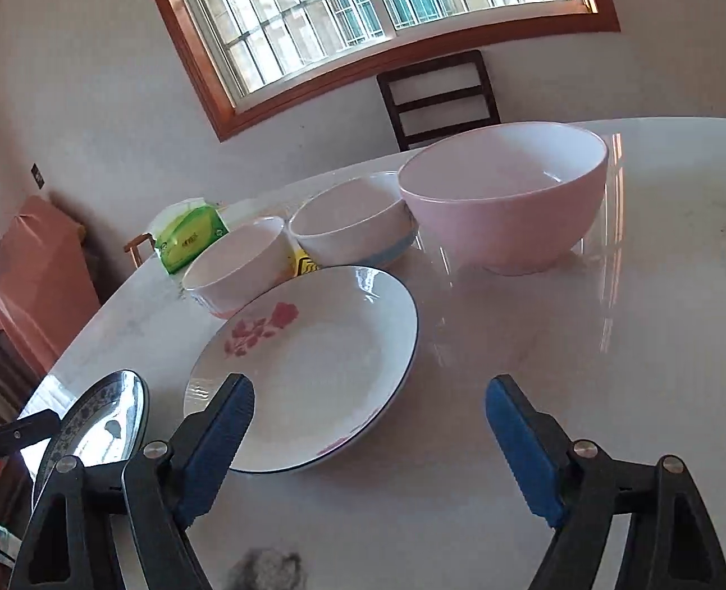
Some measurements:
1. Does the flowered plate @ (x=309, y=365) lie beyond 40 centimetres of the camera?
No
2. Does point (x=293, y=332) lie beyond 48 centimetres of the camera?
No
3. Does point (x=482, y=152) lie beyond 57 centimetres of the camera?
No
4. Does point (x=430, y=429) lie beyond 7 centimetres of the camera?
Yes
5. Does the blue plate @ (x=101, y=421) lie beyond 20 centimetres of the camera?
Yes
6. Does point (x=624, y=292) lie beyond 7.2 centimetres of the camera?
Yes
